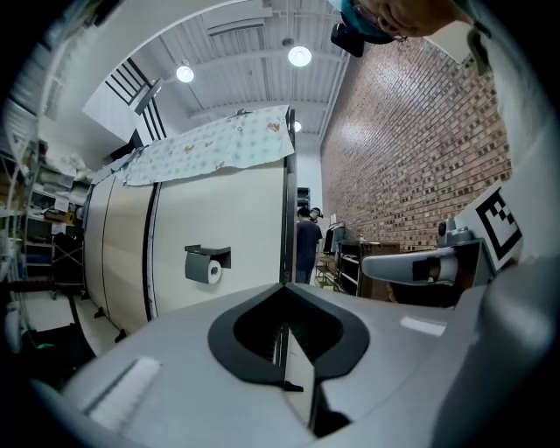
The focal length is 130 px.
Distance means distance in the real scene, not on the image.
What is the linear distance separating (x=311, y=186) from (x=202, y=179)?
484.4cm

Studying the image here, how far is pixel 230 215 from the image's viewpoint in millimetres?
571

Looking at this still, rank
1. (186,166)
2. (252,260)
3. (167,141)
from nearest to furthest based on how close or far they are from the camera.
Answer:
(252,260) < (186,166) < (167,141)

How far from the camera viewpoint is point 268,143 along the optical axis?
0.565 m

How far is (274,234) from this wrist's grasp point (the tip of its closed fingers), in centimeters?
41.3

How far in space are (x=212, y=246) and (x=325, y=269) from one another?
9.342 feet

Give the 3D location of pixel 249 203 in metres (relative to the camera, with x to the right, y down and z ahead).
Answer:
(-0.133, -0.077, 0.560)

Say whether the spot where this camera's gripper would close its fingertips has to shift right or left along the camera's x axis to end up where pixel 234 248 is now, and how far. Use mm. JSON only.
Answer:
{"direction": "left", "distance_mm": 209}

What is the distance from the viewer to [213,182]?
0.621 metres

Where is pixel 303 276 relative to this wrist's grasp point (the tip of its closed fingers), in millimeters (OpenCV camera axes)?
(324, 753, 1724)

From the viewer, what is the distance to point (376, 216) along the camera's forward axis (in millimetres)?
2004

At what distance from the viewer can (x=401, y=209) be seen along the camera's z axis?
1431 mm

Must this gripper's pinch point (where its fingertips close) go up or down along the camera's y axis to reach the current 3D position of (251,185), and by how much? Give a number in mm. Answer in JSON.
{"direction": "up", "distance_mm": 212}

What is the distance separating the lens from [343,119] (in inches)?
121.47

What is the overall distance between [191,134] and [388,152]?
2530mm

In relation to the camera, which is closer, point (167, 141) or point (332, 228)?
point (167, 141)

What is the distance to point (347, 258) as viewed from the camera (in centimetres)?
213.2

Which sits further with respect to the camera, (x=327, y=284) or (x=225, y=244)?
(x=327, y=284)

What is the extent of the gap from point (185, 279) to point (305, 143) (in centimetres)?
617.7

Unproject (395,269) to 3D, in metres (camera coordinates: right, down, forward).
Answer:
(0.117, 0.050, 0.104)

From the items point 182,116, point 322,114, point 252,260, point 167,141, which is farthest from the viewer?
point 322,114

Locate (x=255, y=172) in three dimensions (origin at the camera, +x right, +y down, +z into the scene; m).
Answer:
(-0.117, -0.222, 0.578)

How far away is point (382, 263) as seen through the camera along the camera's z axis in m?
0.115

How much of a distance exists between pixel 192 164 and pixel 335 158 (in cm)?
432.9

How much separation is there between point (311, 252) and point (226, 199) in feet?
5.203

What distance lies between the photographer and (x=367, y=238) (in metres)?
2.275
